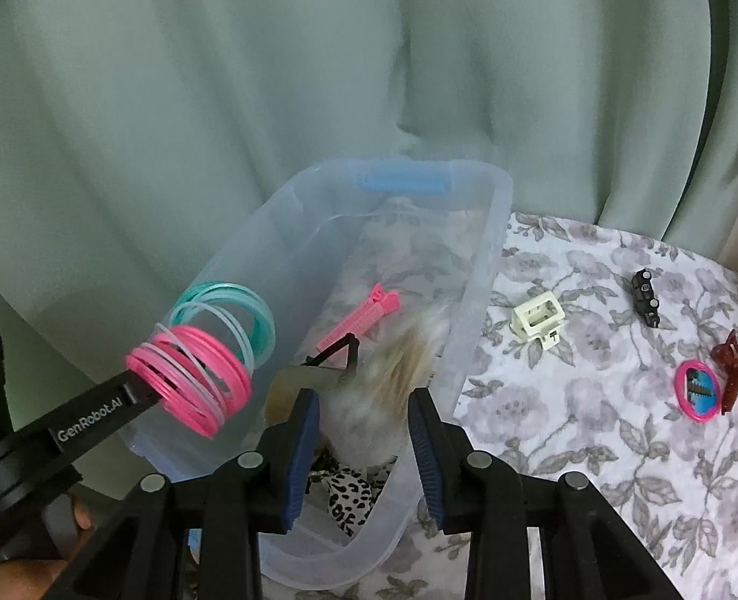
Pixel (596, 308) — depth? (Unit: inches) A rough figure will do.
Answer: 12 in
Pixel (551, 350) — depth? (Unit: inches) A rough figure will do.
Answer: 12 in
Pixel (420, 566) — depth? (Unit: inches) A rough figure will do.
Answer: 8 in
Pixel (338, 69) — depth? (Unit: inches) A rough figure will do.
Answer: 12 in
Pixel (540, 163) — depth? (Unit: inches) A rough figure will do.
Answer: 14 in
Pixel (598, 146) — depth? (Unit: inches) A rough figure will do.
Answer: 12 in
